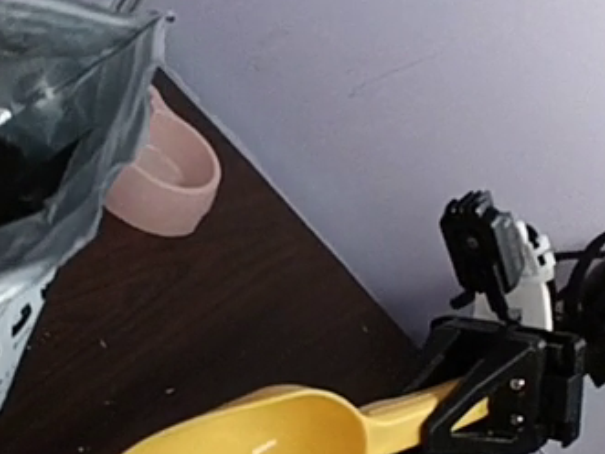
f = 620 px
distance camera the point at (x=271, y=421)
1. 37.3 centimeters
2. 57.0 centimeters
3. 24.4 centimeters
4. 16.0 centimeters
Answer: 3.
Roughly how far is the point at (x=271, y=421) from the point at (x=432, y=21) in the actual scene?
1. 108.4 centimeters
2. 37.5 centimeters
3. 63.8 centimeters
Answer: 3.
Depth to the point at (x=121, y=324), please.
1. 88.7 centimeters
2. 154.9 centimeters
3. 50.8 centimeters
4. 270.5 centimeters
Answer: 3.
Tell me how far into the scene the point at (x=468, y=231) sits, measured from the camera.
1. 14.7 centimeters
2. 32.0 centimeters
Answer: 2.
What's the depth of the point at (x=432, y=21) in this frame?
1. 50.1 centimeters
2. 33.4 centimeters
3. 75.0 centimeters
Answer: 3.
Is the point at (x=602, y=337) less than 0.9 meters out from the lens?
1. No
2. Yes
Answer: 2.
